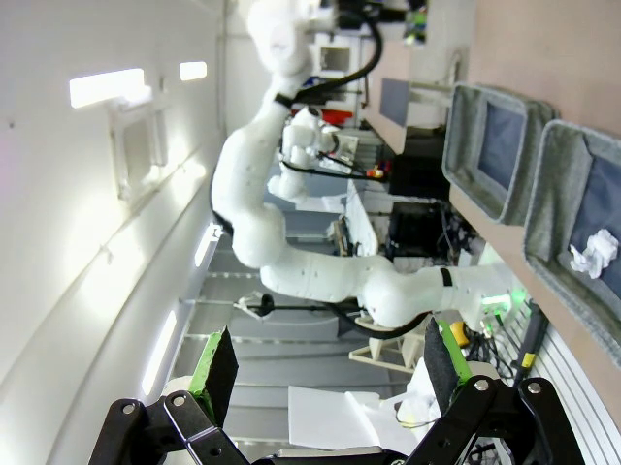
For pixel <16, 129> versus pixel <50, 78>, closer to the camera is pixel <16, 129>.
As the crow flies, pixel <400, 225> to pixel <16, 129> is 275cm.
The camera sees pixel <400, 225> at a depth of 285cm.
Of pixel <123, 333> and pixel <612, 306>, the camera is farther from pixel <123, 333>.
